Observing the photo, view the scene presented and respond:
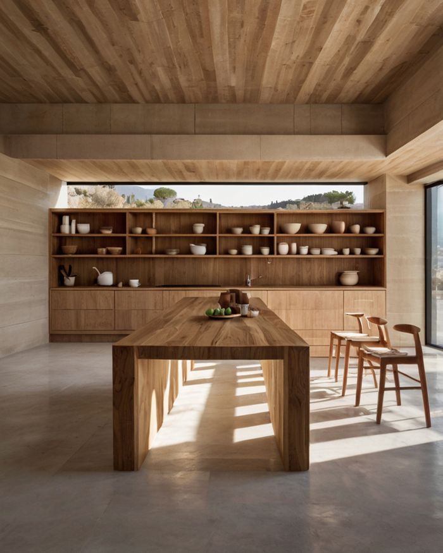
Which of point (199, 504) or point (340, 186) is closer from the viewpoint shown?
point (199, 504)

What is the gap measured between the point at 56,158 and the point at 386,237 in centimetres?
493

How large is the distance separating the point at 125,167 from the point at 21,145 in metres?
1.37

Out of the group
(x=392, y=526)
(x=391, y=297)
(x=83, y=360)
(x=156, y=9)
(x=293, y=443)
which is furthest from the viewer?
(x=391, y=297)

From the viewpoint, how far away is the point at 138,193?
801cm

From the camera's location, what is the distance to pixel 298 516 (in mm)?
2076

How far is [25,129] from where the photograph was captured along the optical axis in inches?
243

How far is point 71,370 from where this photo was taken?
17.1 ft

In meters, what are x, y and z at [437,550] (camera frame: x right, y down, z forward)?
(0.86, 1.09, 1.82)

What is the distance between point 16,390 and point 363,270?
18.4ft

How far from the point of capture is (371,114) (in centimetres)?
611

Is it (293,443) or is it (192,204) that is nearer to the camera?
(293,443)

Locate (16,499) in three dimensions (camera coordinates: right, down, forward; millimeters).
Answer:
(-1009, 1098, 2250)

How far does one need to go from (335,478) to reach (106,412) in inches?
76.7

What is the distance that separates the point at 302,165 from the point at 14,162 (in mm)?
3925

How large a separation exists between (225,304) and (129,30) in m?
2.63

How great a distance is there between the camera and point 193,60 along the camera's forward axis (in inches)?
188

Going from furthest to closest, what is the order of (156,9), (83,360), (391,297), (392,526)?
(391,297) → (83,360) → (156,9) → (392,526)

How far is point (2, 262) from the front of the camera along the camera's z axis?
5.87 metres

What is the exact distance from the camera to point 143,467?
2.62m

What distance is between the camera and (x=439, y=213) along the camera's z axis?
6.70 metres

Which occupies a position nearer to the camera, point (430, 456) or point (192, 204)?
point (430, 456)

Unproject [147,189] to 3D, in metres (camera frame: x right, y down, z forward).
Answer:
(-1.30, -1.53, 8.00)
